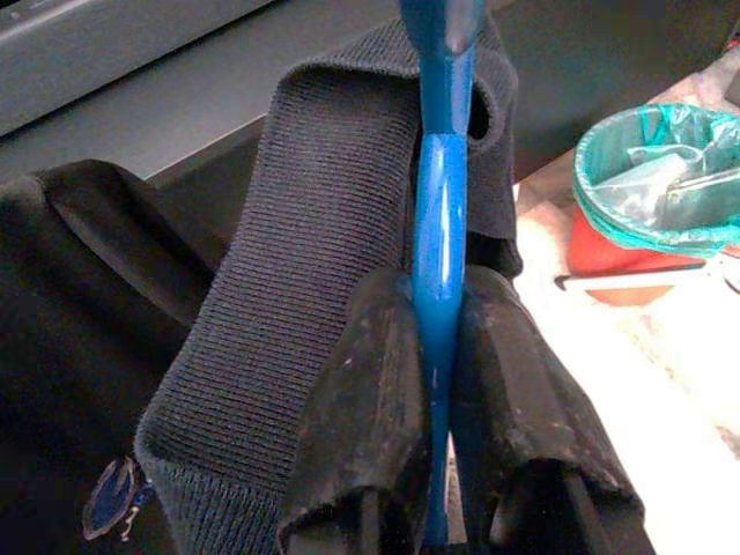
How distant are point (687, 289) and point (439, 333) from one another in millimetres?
952

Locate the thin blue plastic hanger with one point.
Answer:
(439, 208)

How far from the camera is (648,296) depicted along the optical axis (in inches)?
32.24

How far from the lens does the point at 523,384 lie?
61 mm

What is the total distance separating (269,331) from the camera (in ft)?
0.344

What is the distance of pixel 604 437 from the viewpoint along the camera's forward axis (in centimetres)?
6.0

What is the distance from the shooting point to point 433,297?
8.3 centimetres

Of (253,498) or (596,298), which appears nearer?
(253,498)

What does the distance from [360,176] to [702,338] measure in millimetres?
911

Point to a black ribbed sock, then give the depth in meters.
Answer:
(301,231), 0.114 meters

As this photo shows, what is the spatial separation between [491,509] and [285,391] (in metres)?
0.051

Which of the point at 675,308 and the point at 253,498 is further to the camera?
the point at 675,308

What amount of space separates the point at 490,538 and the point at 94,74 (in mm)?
563

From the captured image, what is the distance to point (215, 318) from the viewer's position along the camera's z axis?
0.107m

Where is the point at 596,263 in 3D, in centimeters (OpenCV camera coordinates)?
(38.0, -1.7, 77.9)

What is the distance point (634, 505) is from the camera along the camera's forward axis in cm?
5.7

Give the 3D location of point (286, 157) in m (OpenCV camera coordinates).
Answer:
(-0.022, -0.030, 0.121)

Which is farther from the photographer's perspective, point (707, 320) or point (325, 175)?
point (707, 320)

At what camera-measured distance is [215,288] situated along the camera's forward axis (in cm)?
11.1
